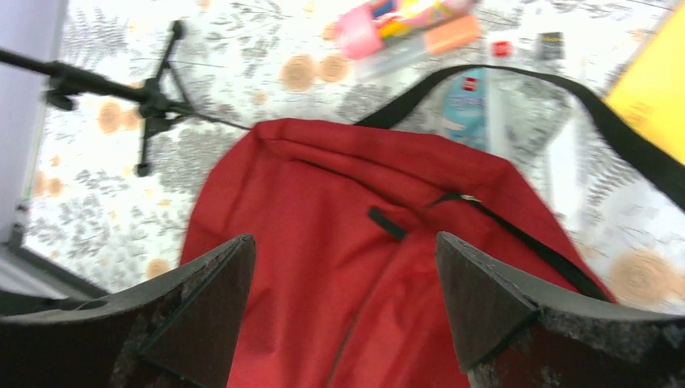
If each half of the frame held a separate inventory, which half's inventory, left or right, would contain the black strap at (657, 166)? right
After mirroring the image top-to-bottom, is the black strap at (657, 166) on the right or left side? right
